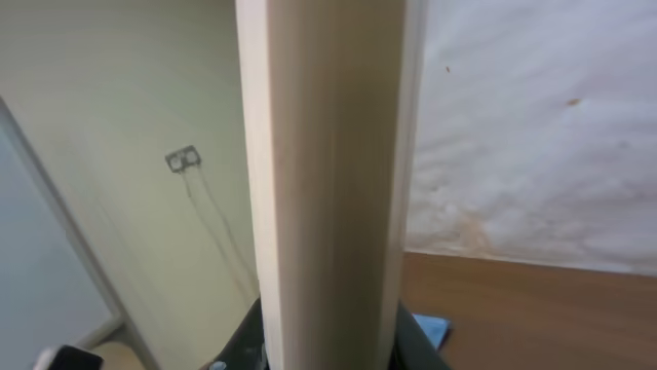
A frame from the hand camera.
**Question:** For the log: distance between the point at column 349, row 221 and the point at column 86, row 280 in centimetres? Number only.
**Answer:** 159

**Question:** For the log: distance between the point at column 214, row 136 and the point at column 500, row 57 in centimetres? Number only.
**Answer:** 157

**Question:** For the log: distance between the point at column 237, row 162 and the point at column 102, row 67 in centimetres? Number only.
**Answer:** 74

**Question:** the depth at the point at column 237, row 162 in centimetres? Number only.
**Answer:** 186

**Question:** Out of the point at column 349, row 221 and the point at column 86, row 280, which is closer in?
**Answer:** point at column 349, row 221

**Question:** How much distance separates the camera from the point at column 102, row 67 in centimetres? Number only.
**Answer:** 147

**Question:** is the point at column 214, row 136 further away than 450cm from cam
**Answer:** Nope.

